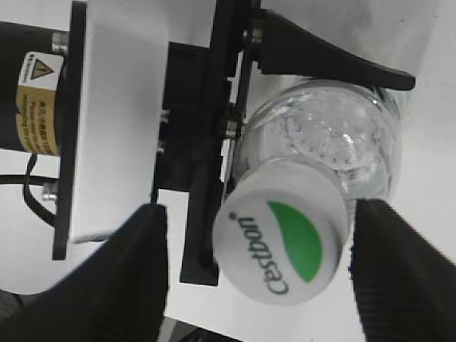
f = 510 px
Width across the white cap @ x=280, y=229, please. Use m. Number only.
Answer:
0.033
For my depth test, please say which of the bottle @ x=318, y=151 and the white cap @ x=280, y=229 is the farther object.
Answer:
bottle
